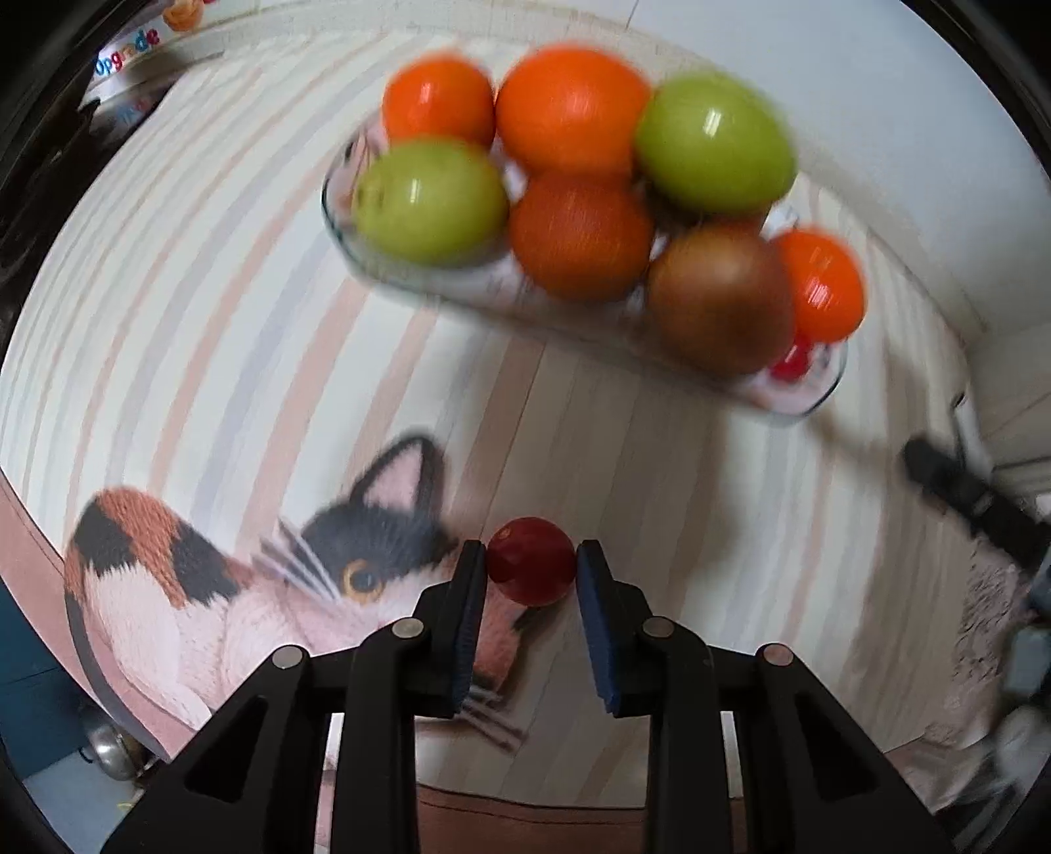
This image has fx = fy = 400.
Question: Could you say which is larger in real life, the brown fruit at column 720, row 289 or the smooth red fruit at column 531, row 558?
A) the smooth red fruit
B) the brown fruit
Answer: B

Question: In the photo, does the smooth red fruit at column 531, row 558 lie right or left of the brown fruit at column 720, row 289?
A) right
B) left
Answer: B

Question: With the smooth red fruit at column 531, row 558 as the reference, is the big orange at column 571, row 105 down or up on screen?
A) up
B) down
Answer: A

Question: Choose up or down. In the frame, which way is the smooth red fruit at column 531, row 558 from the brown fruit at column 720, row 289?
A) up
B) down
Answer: B

